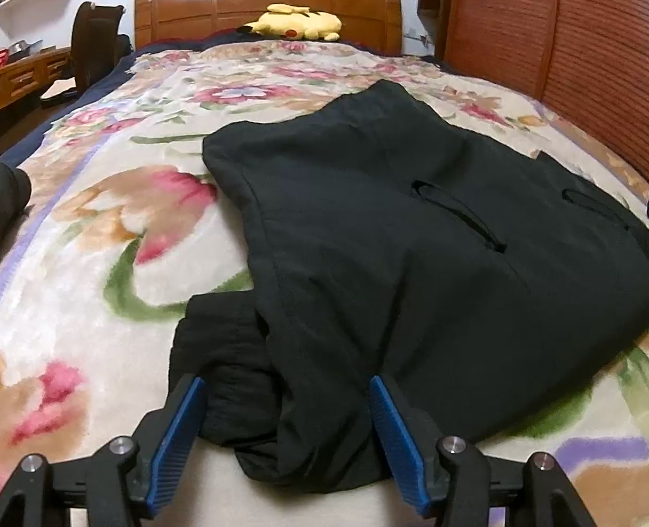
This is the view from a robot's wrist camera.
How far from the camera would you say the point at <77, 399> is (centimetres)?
10.6 cm

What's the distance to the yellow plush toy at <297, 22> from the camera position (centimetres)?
126.2 cm

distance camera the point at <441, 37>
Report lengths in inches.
53.9 in

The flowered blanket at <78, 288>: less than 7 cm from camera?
no

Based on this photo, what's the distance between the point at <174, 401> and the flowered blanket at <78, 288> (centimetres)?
13.6 cm

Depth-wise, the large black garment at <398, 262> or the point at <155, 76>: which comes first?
the large black garment at <398, 262>

